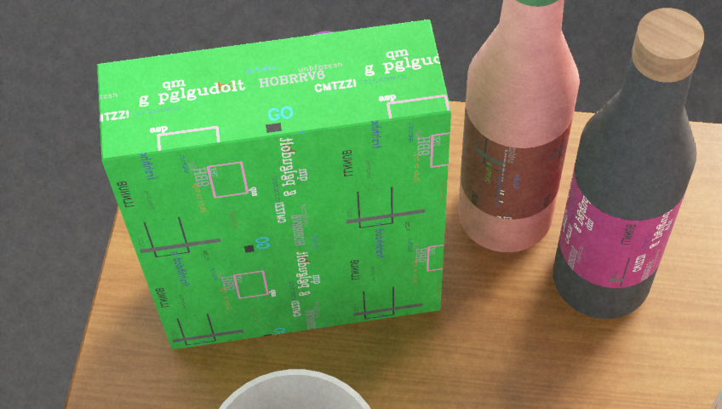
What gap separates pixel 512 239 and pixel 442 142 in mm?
176

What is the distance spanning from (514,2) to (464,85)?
4.415 feet

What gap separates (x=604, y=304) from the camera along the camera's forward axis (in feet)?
2.411

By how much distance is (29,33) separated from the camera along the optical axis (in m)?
2.027

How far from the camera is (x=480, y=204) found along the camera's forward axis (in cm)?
74.1

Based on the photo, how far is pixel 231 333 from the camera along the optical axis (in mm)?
741

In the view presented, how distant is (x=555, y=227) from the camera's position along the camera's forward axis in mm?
785

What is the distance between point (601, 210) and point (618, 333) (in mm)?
119

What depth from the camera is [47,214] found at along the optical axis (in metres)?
1.846

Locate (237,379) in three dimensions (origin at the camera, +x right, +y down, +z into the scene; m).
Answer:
(-0.072, 0.103, 0.737)

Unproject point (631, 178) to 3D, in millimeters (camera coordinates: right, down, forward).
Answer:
(135, -13, 627)

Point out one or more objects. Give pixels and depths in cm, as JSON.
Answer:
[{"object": "bottle", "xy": [631, 174], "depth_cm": 62.5}]

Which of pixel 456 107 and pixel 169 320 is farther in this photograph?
pixel 456 107

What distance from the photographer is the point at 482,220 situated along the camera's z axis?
75.4 centimetres

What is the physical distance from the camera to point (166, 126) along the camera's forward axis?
58.2 centimetres

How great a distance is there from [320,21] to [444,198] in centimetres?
141.1

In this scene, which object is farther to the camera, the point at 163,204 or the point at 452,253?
the point at 452,253

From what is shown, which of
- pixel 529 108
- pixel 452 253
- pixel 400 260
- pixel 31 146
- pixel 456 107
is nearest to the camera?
pixel 529 108
